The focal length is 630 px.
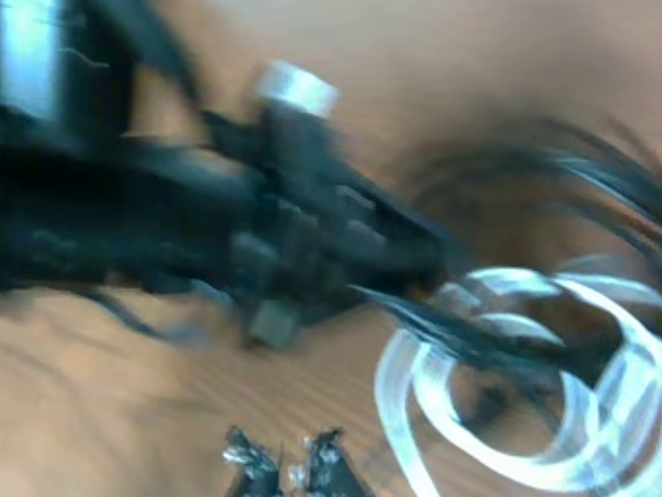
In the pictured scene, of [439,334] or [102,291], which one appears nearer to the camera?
[102,291]

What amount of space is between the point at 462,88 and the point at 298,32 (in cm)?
24.1

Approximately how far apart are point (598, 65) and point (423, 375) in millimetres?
209

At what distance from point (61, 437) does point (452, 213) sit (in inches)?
15.61

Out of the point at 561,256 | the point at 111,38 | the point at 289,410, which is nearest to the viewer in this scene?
the point at 111,38

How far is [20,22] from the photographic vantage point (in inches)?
7.53

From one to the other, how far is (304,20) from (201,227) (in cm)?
44.5

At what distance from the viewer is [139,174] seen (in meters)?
0.234

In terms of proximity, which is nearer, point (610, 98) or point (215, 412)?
point (610, 98)

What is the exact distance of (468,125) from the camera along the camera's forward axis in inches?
16.79

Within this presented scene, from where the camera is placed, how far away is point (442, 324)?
27.4cm

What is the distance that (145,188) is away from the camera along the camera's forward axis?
0.771 feet

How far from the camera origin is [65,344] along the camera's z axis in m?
0.618

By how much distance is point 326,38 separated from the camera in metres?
0.590

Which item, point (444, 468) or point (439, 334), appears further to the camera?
point (444, 468)

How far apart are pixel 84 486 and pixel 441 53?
1.432 feet

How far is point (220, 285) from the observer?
24.6 cm

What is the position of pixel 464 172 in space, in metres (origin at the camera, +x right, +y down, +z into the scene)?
(0.082, -0.047, 0.407)

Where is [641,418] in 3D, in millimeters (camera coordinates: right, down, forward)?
(132, 73, 278)

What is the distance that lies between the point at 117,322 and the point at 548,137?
0.402 meters

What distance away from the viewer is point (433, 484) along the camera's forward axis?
31.8cm

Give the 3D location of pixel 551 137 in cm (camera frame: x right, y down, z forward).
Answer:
(12.7, -6.4, 38.1)

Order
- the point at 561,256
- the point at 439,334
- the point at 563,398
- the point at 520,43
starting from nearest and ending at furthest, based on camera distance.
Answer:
the point at 439,334, the point at 563,398, the point at 561,256, the point at 520,43
